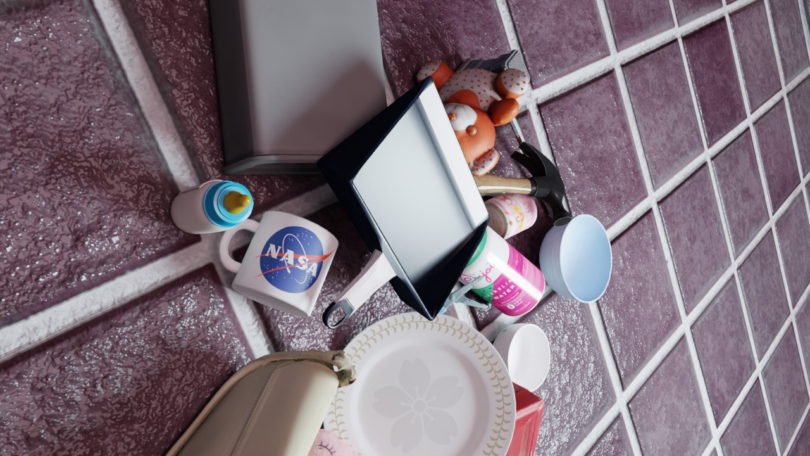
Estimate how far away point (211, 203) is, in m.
0.549
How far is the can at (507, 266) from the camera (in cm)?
86.6
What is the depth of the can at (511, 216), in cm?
90.7
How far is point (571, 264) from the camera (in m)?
0.961
